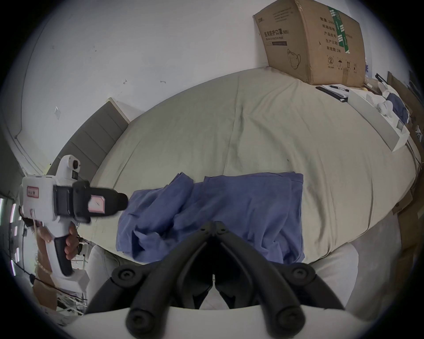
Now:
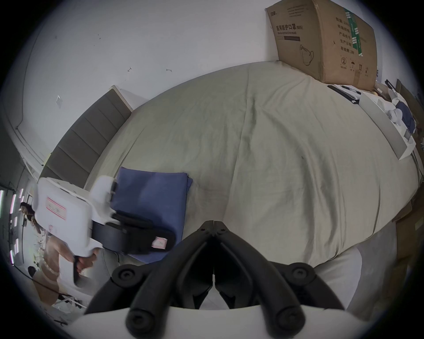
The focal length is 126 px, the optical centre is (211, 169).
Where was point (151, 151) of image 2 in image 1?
[147, 161]
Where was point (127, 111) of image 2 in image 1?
[124, 123]
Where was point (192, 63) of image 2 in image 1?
[185, 74]
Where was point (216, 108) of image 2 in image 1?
[208, 118]
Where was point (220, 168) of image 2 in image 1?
[210, 175]
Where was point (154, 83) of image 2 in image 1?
[149, 95]
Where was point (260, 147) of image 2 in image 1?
[248, 153]
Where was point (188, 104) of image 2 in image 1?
[181, 115]
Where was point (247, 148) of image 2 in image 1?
[235, 155]
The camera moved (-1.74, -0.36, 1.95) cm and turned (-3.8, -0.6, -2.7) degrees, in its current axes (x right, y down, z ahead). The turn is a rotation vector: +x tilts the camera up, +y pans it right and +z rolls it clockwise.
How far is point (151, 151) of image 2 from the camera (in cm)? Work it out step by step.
Same point in image 1: (147, 161)
Lens distortion: too large to triangulate
Estimated depth ≈ 40.1 cm
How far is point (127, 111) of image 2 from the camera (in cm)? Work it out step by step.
Same point in image 1: (124, 123)
Lens distortion: too large to triangulate
Estimated depth ≈ 100.8 cm
